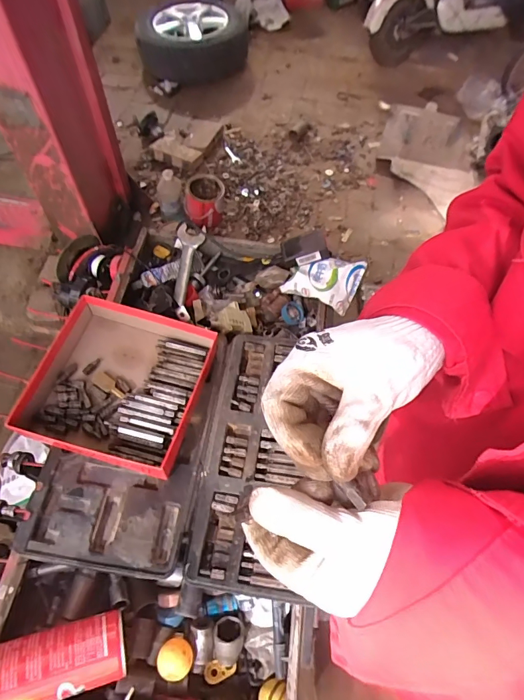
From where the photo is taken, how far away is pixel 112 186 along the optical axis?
53.34 inches

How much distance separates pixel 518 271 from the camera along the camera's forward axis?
0.831 feet

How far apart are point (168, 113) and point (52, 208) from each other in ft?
2.48

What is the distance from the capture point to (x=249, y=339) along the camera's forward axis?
2.018 ft

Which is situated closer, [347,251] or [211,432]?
[211,432]

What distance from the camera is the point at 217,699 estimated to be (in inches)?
19.13

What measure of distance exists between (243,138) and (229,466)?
167.4cm

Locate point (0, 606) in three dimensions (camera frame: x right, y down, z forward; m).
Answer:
(-0.297, 0.291, 0.473)

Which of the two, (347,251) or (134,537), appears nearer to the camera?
(134,537)

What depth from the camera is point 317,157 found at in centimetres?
187.7

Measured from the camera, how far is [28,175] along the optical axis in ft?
3.92

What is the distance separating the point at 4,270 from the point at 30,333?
0.28m

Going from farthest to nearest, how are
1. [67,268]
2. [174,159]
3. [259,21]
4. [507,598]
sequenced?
[259,21], [174,159], [67,268], [507,598]

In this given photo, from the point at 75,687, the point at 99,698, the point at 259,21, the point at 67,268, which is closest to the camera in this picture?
the point at 75,687

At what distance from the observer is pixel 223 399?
577mm

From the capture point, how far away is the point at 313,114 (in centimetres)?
203.3

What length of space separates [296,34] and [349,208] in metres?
1.16

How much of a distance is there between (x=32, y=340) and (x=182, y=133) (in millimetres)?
1041

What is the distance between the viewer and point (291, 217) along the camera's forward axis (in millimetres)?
1694

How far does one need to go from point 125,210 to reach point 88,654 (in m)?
1.35

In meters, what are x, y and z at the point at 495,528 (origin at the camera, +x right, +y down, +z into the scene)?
(0.123, 0.094, 0.219)

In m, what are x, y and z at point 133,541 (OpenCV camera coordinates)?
(-0.151, 0.225, 0.488)

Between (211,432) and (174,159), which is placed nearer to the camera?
(211,432)
